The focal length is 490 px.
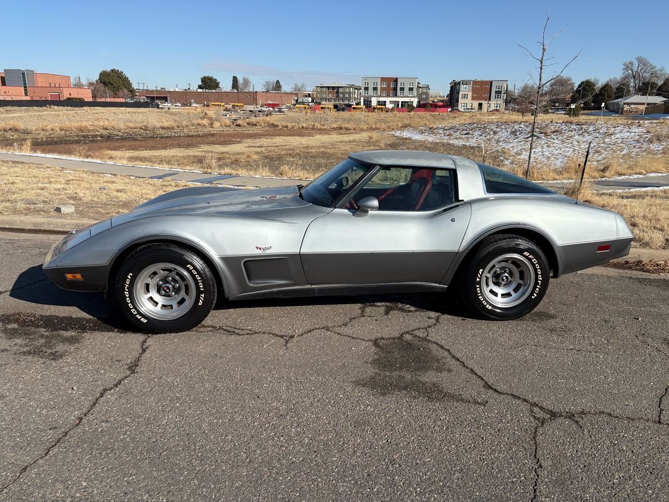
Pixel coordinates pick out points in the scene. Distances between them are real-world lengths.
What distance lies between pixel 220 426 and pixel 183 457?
285 mm

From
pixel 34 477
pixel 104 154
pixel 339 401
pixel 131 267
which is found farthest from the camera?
pixel 104 154

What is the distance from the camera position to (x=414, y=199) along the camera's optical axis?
410 cm

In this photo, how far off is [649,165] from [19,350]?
16931 millimetres

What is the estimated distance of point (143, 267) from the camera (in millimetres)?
3666

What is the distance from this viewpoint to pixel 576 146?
2183 cm

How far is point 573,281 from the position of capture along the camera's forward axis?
17.0ft

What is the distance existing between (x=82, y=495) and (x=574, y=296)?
171 inches

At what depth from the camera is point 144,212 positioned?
4.17m

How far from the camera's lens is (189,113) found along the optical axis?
226 feet

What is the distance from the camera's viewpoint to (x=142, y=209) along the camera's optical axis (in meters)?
4.35

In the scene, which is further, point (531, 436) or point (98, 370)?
point (98, 370)

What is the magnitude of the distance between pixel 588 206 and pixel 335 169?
229 centimetres

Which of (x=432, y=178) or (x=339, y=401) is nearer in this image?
(x=339, y=401)

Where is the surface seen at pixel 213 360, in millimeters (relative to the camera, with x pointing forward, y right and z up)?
(3418, -842, -763)

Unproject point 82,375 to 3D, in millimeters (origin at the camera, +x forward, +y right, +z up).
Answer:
(3198, -1635, -807)

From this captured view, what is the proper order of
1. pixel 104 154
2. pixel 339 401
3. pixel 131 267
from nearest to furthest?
pixel 339 401
pixel 131 267
pixel 104 154

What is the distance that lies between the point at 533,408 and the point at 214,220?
8.31 ft

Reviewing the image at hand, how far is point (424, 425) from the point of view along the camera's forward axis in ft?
9.02

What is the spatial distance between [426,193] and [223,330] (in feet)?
6.56

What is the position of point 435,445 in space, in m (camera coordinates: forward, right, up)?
(2.58, 0.53, -1.02)

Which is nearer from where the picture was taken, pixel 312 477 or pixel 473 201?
pixel 312 477

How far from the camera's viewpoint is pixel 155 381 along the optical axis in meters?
3.15
